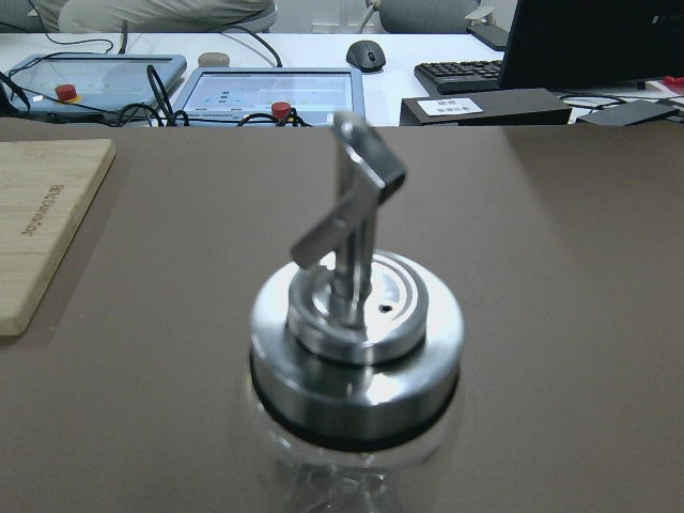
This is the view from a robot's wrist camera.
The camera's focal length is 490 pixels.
- Is pixel (416, 104) less than 11 inches away from where the picture was taken? True or false?
- False.
- Is pixel (499, 399) less than 30 inches away from where the picture was taken? True or false?
- True.
- Is pixel (88, 237) less than 10 inches away from where the picture was taken? True or false?
- False.
